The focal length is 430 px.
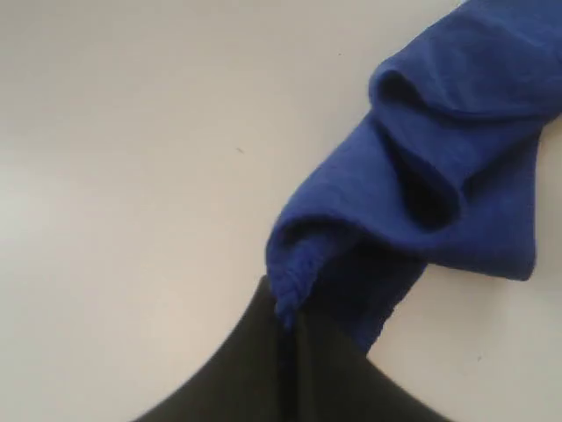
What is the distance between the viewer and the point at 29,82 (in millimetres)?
346

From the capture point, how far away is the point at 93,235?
326 millimetres

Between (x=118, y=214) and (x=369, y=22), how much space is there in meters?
0.234

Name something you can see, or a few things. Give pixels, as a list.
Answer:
- towel (438,167)

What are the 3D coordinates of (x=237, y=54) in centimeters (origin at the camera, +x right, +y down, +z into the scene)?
(-3.2, -10.3, 32.9)

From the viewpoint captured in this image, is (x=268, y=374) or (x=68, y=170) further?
(x=68, y=170)

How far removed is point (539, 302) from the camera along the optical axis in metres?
0.285

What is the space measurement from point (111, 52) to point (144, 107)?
5.3 cm

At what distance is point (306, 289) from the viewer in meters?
0.105

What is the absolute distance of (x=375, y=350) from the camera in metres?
0.293

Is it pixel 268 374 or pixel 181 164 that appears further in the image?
pixel 181 164

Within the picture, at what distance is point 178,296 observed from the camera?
0.313m

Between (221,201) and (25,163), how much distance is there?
6.27 inches

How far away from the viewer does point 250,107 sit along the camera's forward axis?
323 mm

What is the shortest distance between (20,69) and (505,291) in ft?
1.295

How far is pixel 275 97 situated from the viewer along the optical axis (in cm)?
32.2

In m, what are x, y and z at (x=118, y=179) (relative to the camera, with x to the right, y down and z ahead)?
(-0.122, -0.009, 0.328)
